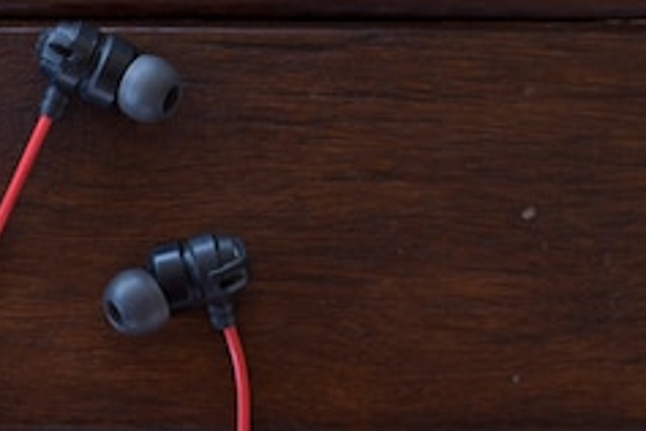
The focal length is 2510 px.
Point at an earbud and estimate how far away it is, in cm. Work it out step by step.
Position in the image: (181, 285)
Edge pixels: (104, 312), (249, 260)
Size in pixels = sqrt((249 - 104)^2 + (312 - 260)^2) = 154 px
True size ≈ 2.8 cm
Depth = focal length * true size / size in pixels = 2510 * 2.8 / 154 = 45.6 cm
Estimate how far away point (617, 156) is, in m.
0.474
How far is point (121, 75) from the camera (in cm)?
46.0
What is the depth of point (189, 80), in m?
0.474
